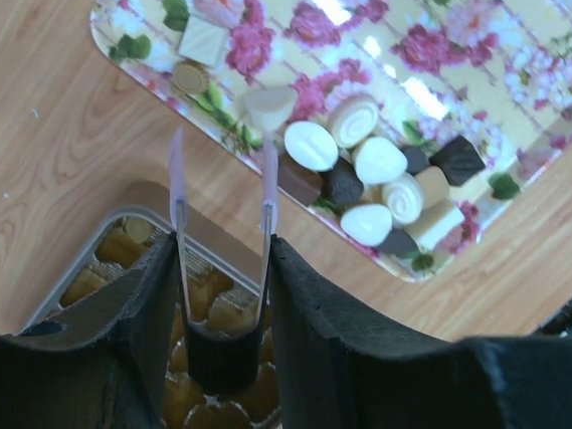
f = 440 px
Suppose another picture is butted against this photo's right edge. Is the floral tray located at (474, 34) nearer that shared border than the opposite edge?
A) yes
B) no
A
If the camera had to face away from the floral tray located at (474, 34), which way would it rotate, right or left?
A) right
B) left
B
